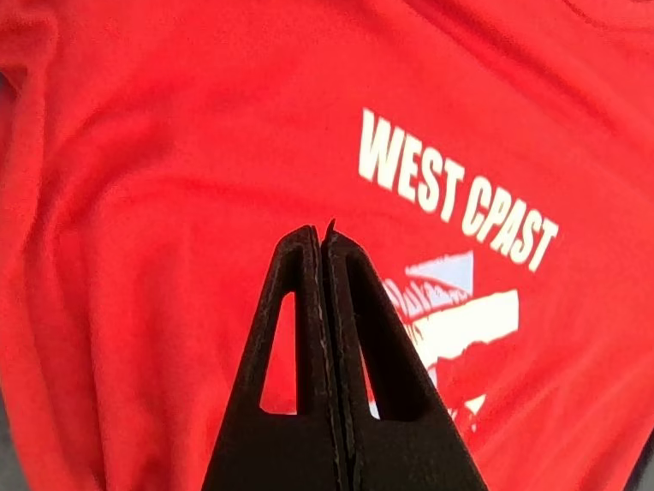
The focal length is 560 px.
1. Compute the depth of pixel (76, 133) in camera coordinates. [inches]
Maybe 6.5 inches.
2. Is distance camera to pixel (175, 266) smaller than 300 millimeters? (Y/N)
Y
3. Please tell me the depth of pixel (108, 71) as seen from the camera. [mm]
163 millimeters.
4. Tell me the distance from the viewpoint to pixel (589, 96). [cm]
27.8 centimeters or so.
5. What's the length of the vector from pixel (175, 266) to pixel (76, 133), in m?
About 0.052 meters.
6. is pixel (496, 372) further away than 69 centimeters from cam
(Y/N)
N
